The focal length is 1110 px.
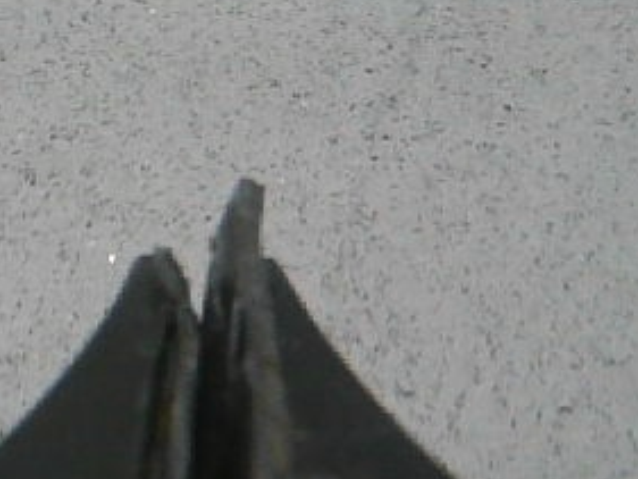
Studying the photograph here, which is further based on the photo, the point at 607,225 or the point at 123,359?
the point at 607,225

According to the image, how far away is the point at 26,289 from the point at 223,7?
0.490ft

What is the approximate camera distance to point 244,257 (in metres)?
0.11

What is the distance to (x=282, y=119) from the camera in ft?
1.36

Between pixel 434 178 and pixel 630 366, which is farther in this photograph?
pixel 434 178

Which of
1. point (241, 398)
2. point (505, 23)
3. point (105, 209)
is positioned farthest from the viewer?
point (505, 23)

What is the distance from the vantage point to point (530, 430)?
1.149 ft

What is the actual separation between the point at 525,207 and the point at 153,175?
0.13 metres

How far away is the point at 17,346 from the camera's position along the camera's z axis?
354mm

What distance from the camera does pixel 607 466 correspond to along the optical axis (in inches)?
13.60

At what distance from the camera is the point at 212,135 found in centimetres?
40.8

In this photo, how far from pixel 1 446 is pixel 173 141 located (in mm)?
332

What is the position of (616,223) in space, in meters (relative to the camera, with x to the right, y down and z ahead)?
(0.101, -0.006, 0.396)

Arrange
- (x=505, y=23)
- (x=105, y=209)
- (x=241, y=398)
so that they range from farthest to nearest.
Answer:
(x=505, y=23), (x=105, y=209), (x=241, y=398)

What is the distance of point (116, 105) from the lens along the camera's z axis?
41.4 centimetres

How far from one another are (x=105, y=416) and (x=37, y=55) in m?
0.36

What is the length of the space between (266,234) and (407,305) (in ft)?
0.17

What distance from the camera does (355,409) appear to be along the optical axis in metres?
0.09

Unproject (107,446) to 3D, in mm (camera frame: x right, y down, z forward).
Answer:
(-15, 14, 79)

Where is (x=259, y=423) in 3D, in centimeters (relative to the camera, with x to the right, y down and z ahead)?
(-0.4, 1.3, 8.5)

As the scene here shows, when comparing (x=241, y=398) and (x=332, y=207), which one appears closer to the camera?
(x=241, y=398)

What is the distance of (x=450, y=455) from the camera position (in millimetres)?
344

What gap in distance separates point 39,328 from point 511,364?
0.15m
